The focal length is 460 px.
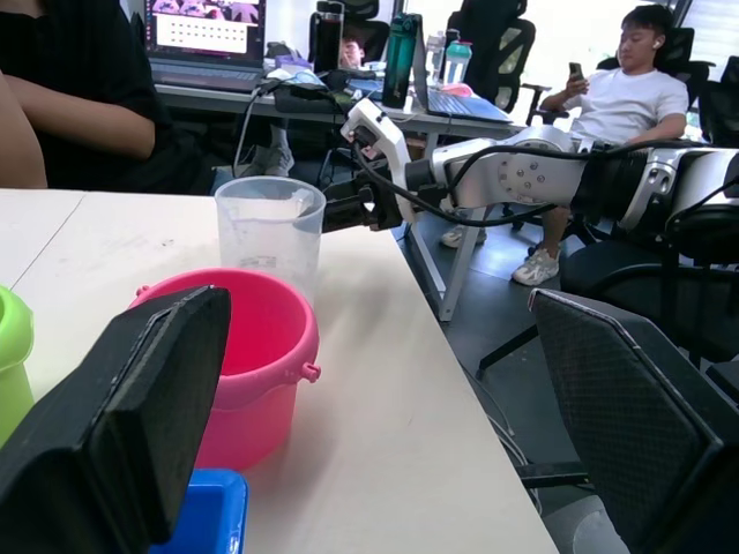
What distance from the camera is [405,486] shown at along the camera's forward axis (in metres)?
0.276

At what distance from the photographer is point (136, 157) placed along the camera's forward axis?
0.891m

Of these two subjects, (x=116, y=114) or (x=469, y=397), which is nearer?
(x=469, y=397)

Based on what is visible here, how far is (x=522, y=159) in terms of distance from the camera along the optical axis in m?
0.380

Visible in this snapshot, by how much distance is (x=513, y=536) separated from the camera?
0.842 ft

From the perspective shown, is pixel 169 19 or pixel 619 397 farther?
pixel 169 19

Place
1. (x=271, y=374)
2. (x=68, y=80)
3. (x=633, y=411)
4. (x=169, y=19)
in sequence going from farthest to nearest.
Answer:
(x=169, y=19) → (x=68, y=80) → (x=271, y=374) → (x=633, y=411)

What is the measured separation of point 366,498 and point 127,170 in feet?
2.830

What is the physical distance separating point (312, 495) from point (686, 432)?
0.799ft

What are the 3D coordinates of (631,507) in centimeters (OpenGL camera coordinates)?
(3.9, -3.4, -6.6)

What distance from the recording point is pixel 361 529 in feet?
0.818

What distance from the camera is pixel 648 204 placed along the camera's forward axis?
1.127ft

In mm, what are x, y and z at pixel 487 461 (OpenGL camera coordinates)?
(79, -122, -300)

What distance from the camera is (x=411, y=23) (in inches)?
43.20

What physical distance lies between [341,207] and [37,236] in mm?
327

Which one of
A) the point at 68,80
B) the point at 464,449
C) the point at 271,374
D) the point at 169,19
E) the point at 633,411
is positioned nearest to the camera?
the point at 633,411

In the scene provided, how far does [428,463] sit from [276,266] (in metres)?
0.183

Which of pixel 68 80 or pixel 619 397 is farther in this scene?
pixel 68 80

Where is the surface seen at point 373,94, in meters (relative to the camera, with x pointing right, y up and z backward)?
(0.010, 0.516, -1.253)

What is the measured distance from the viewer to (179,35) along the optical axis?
4.168 ft

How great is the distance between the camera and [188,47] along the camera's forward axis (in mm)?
1291

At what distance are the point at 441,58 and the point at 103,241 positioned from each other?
1414 millimetres
